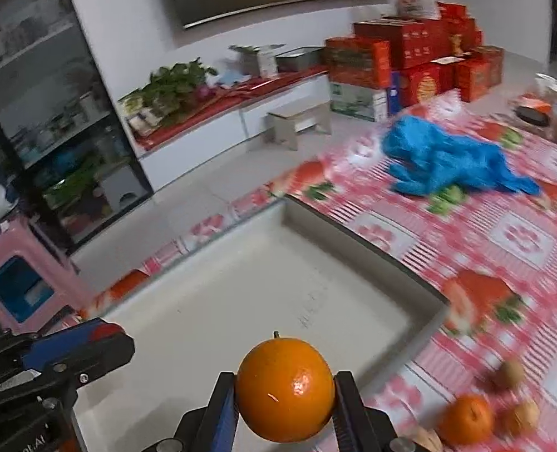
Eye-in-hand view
How far does the camera sit from the tray at (236,317) (cm)? Format: JSON
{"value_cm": 29.5}
At what distance from the camera does the pink stool at (14,278) appear (cm)? Format: JSON
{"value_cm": 103.0}
What's the depth of the spot at pixel (535,331) in this frame (cm)? Format: JSON
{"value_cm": 22.6}
depth of the spot at pixel (457,361)
Give it in cm. Format: JSON
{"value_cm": 22.6}
depth of the spot at pixel (281,134)
Give it in cm. Format: JSON
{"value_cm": 174.9}
Work out how far the spot at pixel (278,61) is from the camera's viewpoint. Give it in cm. Format: JSON
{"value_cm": 186.0}
Distance of the spot at pixel (123,194) from the lens (cm)? Format: JSON
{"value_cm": 145.6}
Distance from the pink stool at (14,278) to the tray at (236,317) (cm)? Format: JSON
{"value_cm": 123.5}
